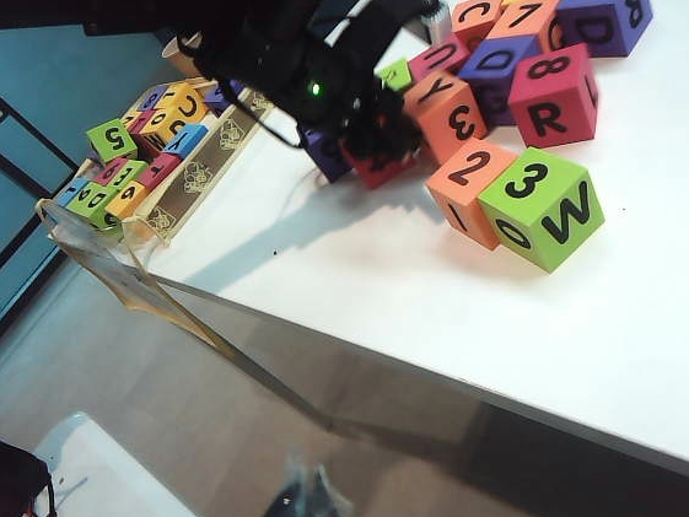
Compare the point at (262, 174) with the green block located at (539, 206): which one is closer to the camera?
the green block located at (539, 206)

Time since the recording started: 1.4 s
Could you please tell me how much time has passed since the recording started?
1.4 seconds have passed since the recording started.

Please report the distance between the lens and the orange block located at (474, 174).
38.3 cm

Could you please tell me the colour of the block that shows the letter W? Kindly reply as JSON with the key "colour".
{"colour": "green"}

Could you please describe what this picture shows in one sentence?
A dark robotic device with a small green light is over a white surface with colourful blocks marked with letters and numbers, and a box of more blocks sits to the left.

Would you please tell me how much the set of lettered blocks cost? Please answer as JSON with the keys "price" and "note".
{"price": null, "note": "I'm sorry, the price can't be determined from the photo."}

